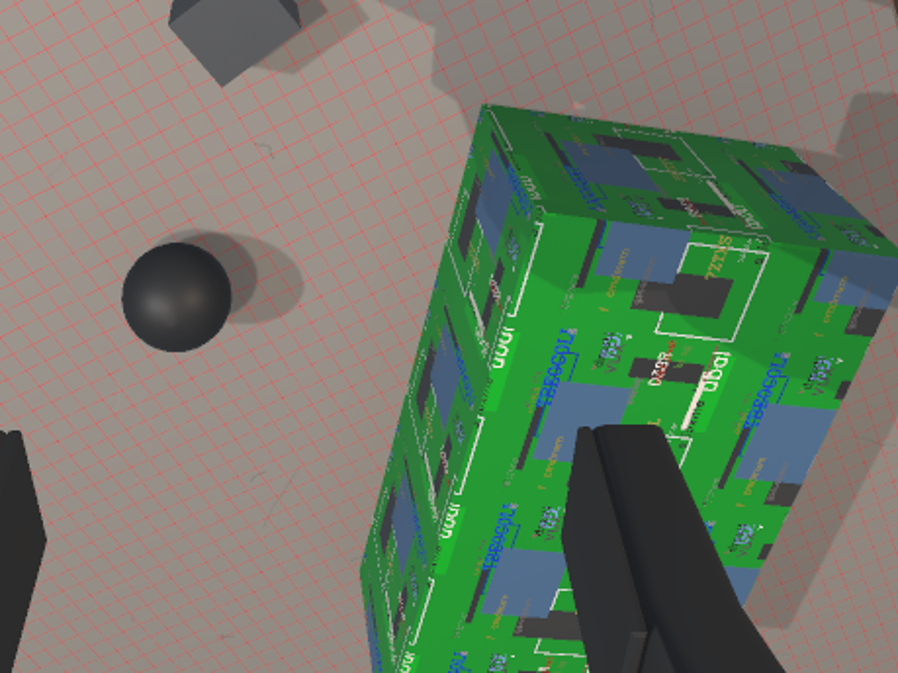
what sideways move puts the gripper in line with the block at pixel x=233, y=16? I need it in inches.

From here, 1.1 inches to the left.

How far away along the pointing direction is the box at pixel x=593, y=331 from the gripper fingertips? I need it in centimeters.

The box at pixel x=593, y=331 is 15.4 centimeters ahead.

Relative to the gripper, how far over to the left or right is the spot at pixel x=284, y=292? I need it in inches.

Maybe 0.5 inches to the left.

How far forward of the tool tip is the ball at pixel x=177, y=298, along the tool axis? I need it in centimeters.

Around 19.0 centimeters forward.

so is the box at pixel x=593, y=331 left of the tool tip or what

No.

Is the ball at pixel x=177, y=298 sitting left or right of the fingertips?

Should be left.

